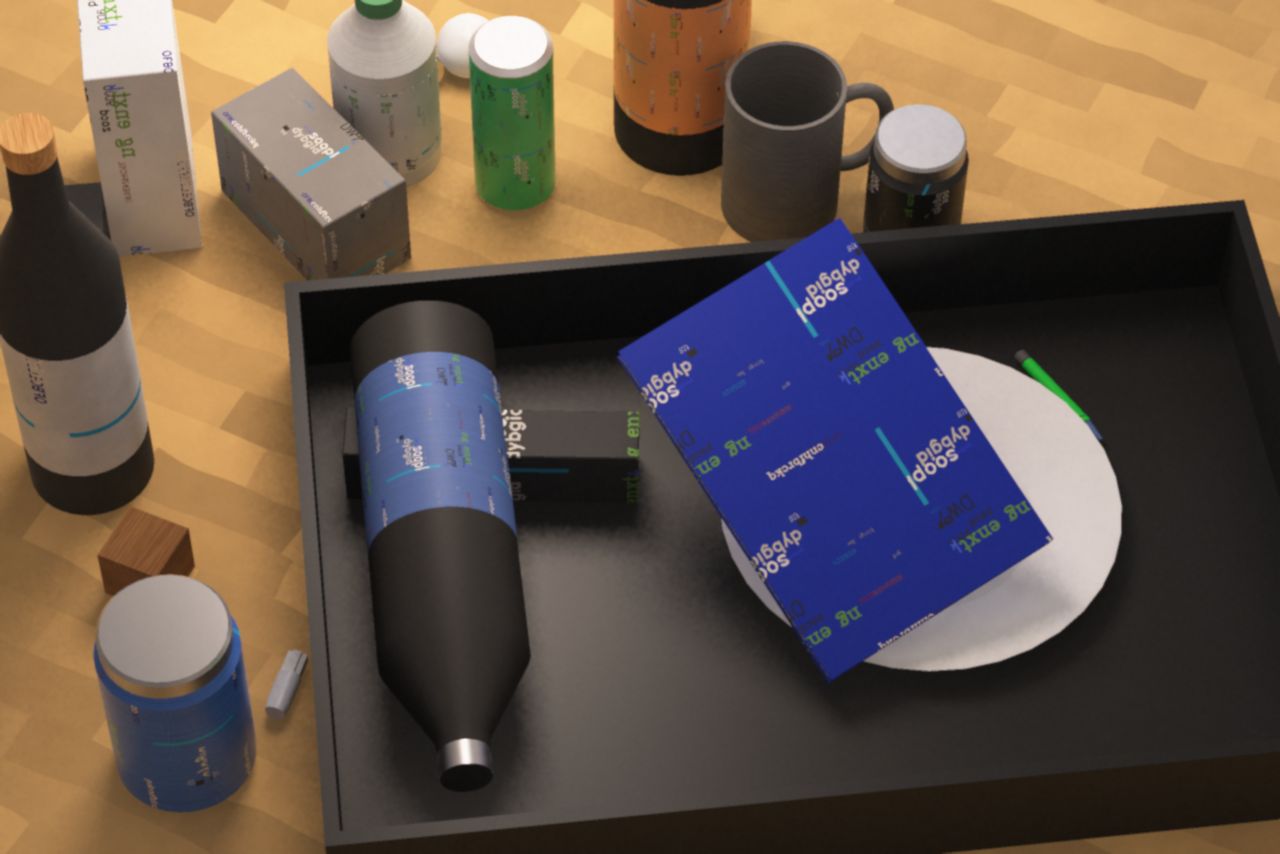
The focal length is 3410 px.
estimated width of the bottle at (440, 527) - 0.09 m
true length of the box at (311, 181) - 0.15 m
